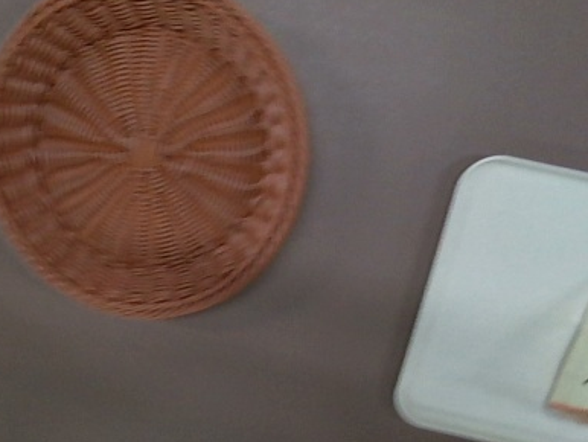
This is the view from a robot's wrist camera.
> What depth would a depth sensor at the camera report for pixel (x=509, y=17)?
0.538 m
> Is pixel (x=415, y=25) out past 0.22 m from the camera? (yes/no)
Yes
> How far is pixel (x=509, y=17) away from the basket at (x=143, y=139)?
0.331 m
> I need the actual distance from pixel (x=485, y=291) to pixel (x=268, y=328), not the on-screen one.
0.206 m
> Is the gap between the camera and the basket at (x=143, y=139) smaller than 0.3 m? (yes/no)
No
